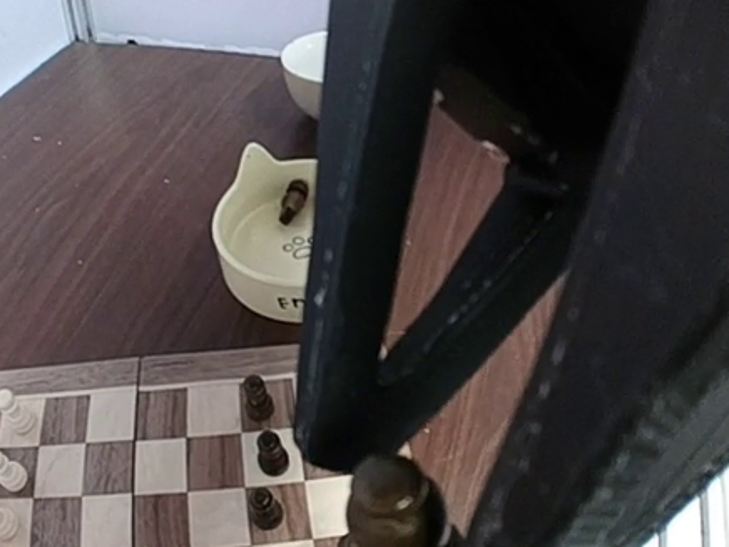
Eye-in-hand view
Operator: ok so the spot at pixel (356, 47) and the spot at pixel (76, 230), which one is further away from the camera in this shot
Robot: The spot at pixel (76, 230).
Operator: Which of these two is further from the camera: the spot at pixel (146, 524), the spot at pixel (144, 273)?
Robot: The spot at pixel (144, 273).
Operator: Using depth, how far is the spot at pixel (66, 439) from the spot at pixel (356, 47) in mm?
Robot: About 284mm.
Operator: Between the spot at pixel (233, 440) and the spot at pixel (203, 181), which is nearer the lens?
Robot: The spot at pixel (233, 440).
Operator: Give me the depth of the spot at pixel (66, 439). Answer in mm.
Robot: About 271mm.
